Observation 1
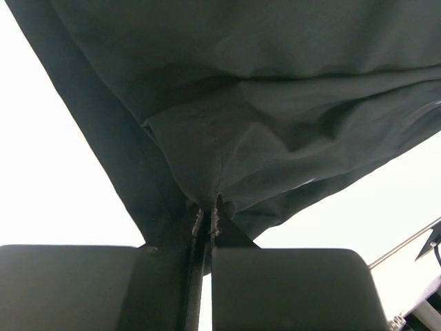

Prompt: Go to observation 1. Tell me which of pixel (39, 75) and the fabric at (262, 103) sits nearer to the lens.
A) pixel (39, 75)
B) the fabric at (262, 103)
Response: A) pixel (39, 75)

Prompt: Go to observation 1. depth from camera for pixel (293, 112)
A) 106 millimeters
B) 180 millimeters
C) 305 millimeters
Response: B) 180 millimeters

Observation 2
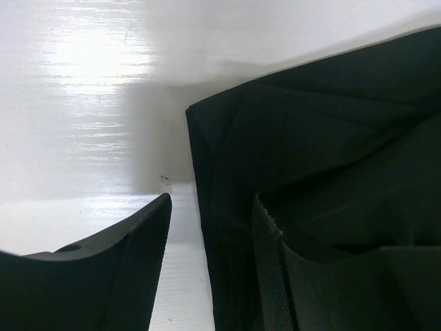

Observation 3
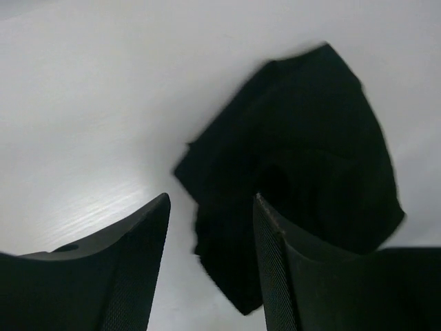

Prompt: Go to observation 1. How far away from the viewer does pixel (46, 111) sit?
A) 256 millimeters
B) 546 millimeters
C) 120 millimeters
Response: C) 120 millimeters

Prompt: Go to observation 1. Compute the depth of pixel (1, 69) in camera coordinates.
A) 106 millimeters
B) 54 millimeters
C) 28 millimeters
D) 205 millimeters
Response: A) 106 millimeters

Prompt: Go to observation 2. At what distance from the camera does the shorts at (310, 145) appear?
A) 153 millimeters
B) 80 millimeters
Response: A) 153 millimeters

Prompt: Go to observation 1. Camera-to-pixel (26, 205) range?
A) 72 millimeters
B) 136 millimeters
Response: B) 136 millimeters

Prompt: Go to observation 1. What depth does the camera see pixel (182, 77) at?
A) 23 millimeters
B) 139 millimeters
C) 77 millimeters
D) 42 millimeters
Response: B) 139 millimeters

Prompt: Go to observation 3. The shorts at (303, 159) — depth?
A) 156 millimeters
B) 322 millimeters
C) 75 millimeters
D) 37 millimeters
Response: B) 322 millimeters

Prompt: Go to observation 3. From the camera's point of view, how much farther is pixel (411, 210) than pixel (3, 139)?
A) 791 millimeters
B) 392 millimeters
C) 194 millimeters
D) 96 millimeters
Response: D) 96 millimeters

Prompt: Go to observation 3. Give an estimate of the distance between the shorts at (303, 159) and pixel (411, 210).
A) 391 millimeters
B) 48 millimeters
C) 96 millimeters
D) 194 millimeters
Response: D) 194 millimeters

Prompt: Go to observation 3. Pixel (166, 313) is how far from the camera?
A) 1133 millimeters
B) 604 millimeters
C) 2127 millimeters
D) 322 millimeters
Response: D) 322 millimeters

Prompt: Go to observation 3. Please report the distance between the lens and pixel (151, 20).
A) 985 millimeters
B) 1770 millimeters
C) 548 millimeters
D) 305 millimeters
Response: D) 305 millimeters

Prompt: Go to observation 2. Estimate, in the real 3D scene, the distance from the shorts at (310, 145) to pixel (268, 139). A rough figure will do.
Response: 25 millimeters

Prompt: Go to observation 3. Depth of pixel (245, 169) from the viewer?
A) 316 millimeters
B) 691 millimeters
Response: A) 316 millimeters

